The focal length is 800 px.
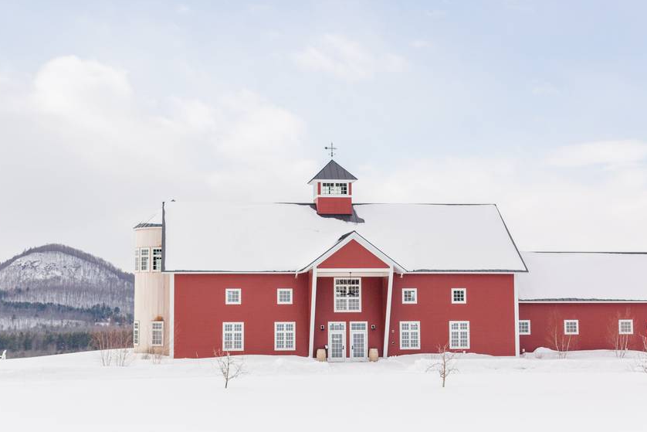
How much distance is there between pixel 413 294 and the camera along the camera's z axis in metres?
40.5

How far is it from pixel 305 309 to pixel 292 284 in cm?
141

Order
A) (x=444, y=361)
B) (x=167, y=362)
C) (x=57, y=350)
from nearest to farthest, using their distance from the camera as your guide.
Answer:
1. (x=444, y=361)
2. (x=167, y=362)
3. (x=57, y=350)

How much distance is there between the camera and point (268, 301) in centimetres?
3928

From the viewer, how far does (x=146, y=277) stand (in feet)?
139

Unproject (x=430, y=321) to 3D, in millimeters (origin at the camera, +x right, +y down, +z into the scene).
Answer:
(5375, 5281, 40343)

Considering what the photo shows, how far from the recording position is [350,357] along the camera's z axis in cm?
3954

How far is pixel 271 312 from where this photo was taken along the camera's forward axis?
129 feet

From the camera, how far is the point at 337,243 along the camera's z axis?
1496 inches

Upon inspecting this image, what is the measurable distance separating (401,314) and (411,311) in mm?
589

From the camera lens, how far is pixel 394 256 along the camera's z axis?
40.7 metres

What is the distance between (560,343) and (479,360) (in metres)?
7.36

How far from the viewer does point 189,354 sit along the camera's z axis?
38275 millimetres

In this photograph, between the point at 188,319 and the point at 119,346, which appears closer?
the point at 188,319

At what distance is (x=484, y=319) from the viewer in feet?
133

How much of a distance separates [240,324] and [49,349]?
4298 centimetres

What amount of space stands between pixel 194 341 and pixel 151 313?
14.2 ft

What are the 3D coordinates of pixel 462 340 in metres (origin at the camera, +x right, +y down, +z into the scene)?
(6.99, 6.27, 40.51)

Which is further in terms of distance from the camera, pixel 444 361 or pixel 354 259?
pixel 354 259

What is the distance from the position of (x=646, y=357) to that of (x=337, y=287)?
15.3 meters

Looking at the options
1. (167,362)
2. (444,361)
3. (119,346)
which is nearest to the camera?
(444,361)

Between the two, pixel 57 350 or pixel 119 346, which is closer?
pixel 119 346

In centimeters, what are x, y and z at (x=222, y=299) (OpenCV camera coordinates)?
(-491, 406, 3890)
